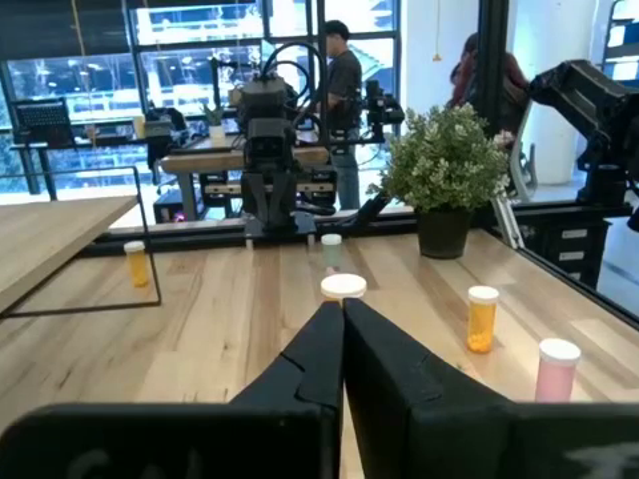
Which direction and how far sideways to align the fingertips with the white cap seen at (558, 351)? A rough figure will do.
Centering the tool tip on the white cap seen at (558, 351) calls for a sideways translation of 18 centimetres right.

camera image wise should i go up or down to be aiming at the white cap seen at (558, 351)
In image space, the end effector points at the white cap seen at (558, 351) after moving down.

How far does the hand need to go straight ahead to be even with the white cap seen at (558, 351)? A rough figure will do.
The axial distance from the jaws to the white cap seen at (558, 351) is 17 centimetres.

